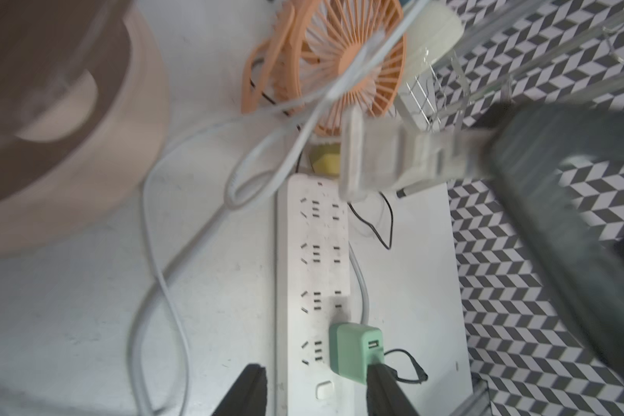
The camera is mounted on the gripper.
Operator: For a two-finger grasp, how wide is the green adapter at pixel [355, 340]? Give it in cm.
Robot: 5.1
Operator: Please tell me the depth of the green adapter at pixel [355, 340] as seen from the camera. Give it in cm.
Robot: 23.5
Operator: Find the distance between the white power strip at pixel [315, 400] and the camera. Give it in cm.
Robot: 24.4
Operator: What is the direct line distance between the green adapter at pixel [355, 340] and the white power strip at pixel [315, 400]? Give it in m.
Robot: 0.068
